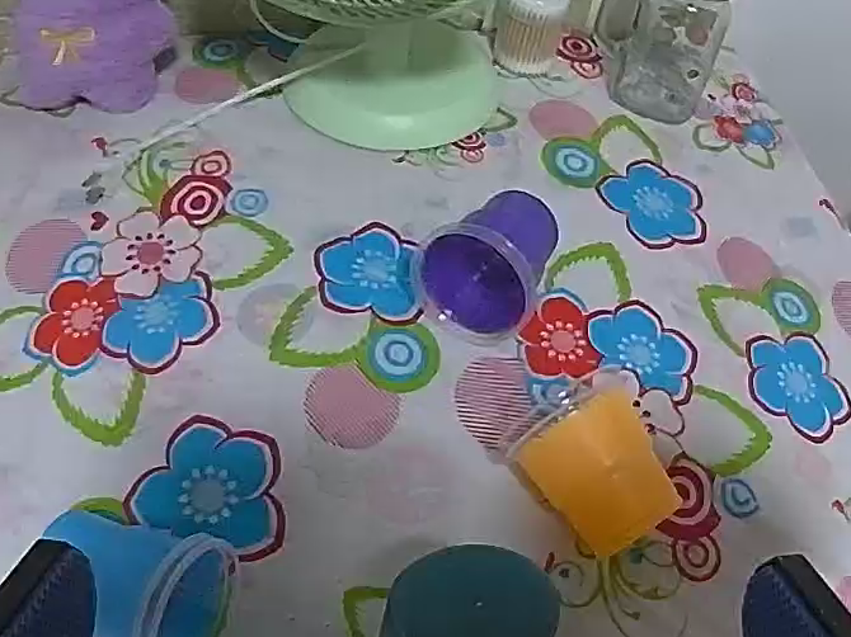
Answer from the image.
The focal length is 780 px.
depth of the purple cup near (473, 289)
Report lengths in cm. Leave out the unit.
48.6

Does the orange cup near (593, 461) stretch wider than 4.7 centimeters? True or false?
True.

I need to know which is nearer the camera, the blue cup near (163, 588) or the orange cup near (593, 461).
blue cup

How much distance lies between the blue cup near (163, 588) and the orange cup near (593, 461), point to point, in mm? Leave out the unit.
207

